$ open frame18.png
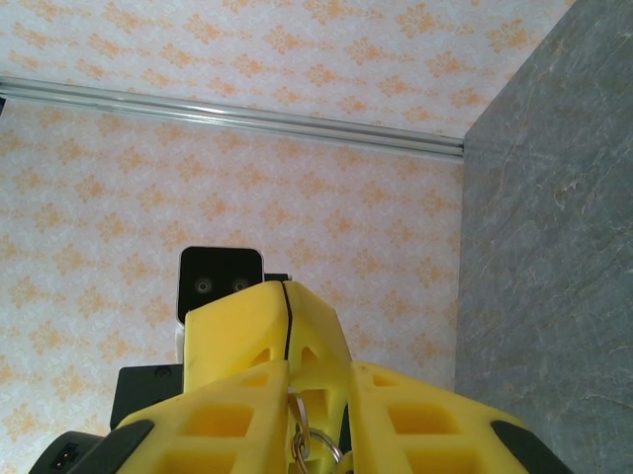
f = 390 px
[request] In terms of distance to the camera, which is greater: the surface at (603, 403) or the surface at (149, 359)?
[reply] surface at (149, 359)
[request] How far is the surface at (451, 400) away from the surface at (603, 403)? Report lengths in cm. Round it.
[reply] 34
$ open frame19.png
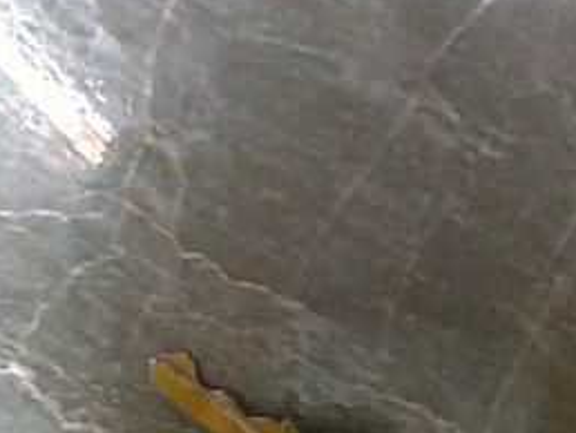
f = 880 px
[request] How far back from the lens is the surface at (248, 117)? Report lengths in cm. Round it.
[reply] 8
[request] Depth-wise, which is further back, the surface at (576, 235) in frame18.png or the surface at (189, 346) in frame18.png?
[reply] surface at (576, 235) in frame18.png
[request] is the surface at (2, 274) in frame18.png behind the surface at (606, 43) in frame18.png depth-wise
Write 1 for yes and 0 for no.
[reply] 1
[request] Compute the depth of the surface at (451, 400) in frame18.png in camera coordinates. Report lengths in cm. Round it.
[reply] 7
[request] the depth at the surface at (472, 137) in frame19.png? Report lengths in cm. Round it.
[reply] 8
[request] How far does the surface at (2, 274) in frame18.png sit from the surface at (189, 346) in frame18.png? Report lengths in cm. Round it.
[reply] 81
